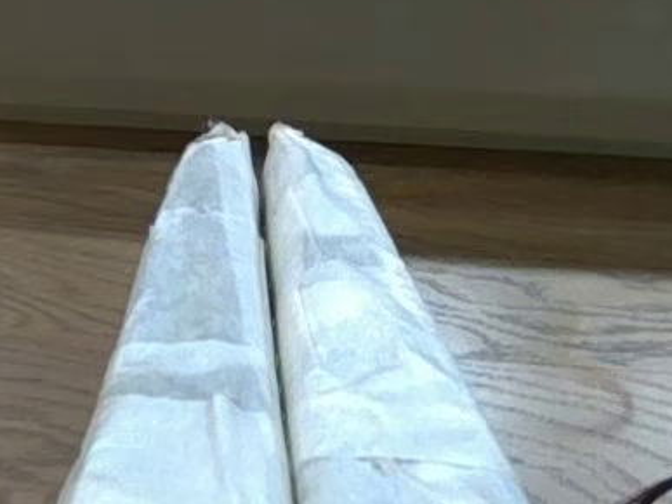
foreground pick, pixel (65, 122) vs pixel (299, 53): Pixel (299, 53)
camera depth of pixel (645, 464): 95.2 centimeters
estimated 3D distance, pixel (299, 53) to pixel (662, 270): 40.3 centimeters
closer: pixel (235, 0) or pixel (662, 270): Pixel (235, 0)
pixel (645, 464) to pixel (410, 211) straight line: 27.4 centimeters
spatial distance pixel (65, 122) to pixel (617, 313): 48.3 centimeters
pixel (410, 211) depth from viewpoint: 98.0 centimeters
